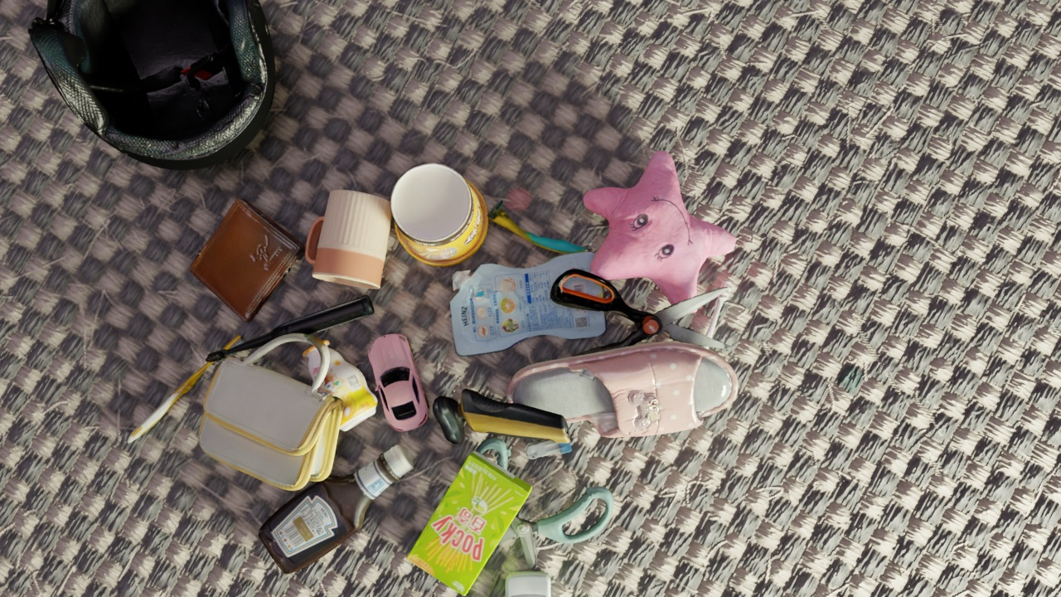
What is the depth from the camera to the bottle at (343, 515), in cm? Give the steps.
Edges: (269, 554), (406, 457)
Actual size parallel to the image plane ≈ 20.4 cm
Apparent size = √((406 − 269)² + (554 − 457)²) = 168 px
Focal length ≈ 760 px
Distance = focal length × actual size / apparent size = 760 × 20.4 / 168 = 92.3 cm
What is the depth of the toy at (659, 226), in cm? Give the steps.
Edges: (594, 188), (683, 300)
Actual size parallel to the image plane ≈ 17.3 cm
Apparent size = √((683 − 594)² + (300 − 188)²) = 143 px
Distance = focal length × actual size / apparent size = 760 × 17.3 / 143 = 91.9 cm
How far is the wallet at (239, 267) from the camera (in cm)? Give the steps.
Edges: (274, 221), (215, 295)
Actual size parallel to the image plane ≈ 11.8 cm
Apparent size = √((274 − 215)² + (295 − 221)²) = 95 px
Distance = focal length × actual size / apparent size = 760 × 11.8 / 95 = 94.4 cm
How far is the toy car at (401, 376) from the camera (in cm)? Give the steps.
Edges: (382, 335), (412, 430)
Actual size parallel to the image plane ≈ 12.3 cm
Apparent size = √((412 − 382)² + (430 − 335)²) = 100 px
Distance = focal length × actual size / apparent size = 760 × 12.3 / 100 = 93.5 cm
